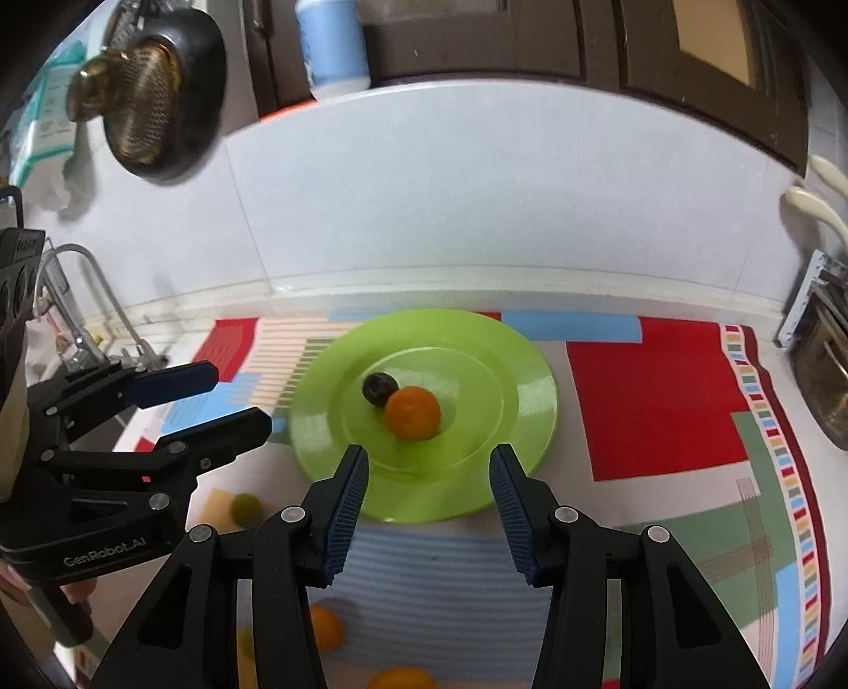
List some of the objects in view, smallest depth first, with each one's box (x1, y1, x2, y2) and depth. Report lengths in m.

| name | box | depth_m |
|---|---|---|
| orange fruit | [310, 605, 344, 651] | 0.129 |
| dark round fruit | [229, 493, 264, 529] | 0.187 |
| orange fruit | [383, 386, 441, 441] | 0.224 |
| dark round fruit | [362, 373, 399, 408] | 0.249 |
| green plate | [289, 309, 558, 523] | 0.269 |

